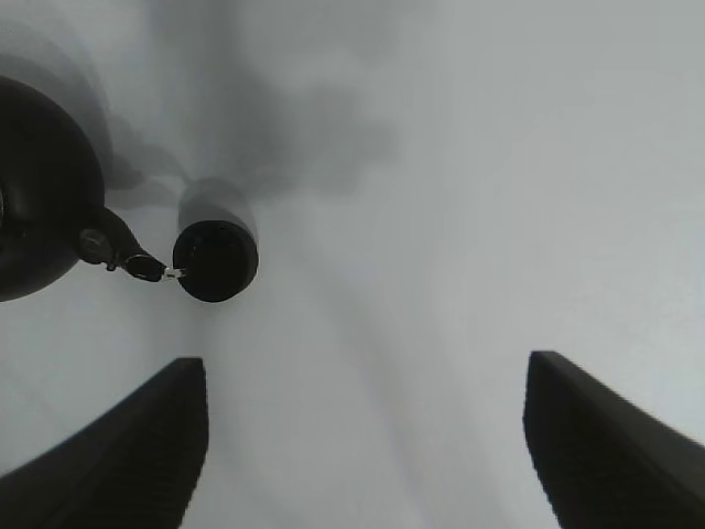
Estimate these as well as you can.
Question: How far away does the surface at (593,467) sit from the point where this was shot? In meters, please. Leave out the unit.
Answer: 0.090

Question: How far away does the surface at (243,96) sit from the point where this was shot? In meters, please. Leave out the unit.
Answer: 0.347

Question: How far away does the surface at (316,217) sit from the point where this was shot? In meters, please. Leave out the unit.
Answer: 0.353

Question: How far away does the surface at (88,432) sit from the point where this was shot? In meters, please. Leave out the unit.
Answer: 0.085

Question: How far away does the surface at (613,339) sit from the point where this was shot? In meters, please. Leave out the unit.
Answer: 0.339

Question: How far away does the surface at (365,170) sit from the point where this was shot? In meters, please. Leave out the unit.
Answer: 0.344

